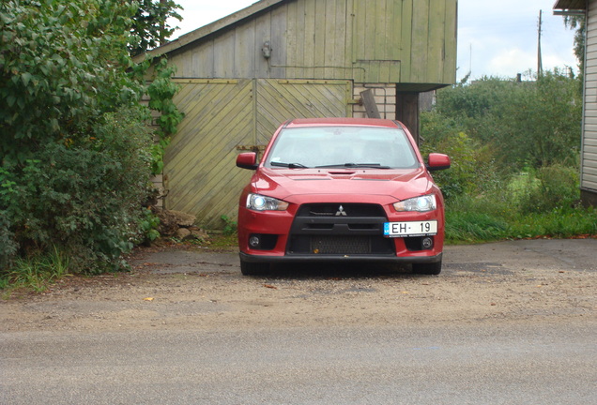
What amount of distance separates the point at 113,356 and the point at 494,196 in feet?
37.6

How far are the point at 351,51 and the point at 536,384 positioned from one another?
916 cm

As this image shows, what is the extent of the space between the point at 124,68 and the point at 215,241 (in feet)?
10.1

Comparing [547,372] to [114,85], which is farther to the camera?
[114,85]

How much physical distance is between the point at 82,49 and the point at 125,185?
145 centimetres

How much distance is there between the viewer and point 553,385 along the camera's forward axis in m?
4.33

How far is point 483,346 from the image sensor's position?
16.9 ft

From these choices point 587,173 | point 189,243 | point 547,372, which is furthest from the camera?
point 587,173

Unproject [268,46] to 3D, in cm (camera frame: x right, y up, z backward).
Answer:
(-47, 251, -1260)

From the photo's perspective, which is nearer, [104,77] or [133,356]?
[133,356]

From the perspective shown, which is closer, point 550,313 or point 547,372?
point 547,372

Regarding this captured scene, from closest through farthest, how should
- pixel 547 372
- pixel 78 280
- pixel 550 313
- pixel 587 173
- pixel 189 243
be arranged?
pixel 547 372 → pixel 550 313 → pixel 78 280 → pixel 189 243 → pixel 587 173

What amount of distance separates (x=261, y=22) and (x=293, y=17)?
521mm

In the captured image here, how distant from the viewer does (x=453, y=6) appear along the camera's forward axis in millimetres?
12906

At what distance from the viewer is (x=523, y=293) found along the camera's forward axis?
22.8 ft

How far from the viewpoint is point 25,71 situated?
7152 mm

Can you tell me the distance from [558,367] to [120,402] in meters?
2.55

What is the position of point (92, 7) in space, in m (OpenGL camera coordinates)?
(-2.21, 2.10, -8.42)

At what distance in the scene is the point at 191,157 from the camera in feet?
41.6

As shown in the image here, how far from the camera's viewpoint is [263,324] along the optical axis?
19.0ft

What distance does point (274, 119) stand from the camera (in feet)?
41.6

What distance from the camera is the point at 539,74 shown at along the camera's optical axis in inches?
1133

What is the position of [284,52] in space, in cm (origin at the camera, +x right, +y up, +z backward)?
(-22, 242, -1269)
